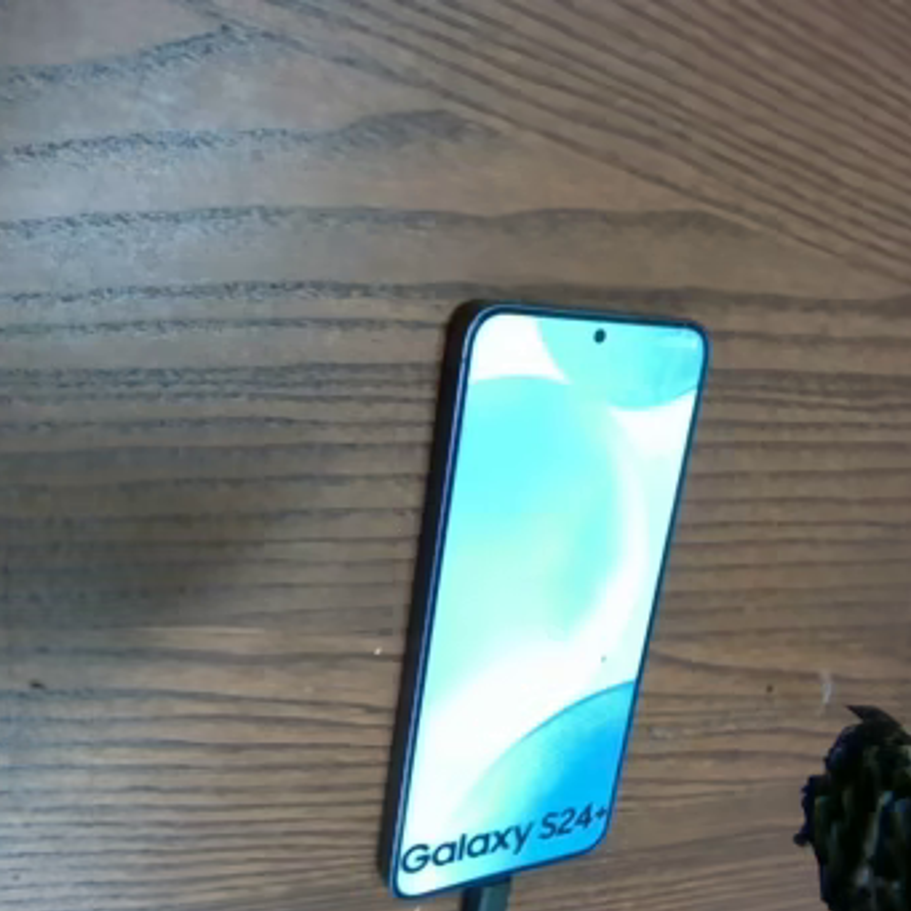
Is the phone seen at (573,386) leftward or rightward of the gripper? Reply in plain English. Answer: Measured against the claw, the phone lies right.
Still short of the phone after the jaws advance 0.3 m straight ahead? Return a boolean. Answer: False
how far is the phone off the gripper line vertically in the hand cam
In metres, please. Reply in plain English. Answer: To bring the jaws onto the phone vertically in the wrist view, the gripper should travel 0.002 m up.
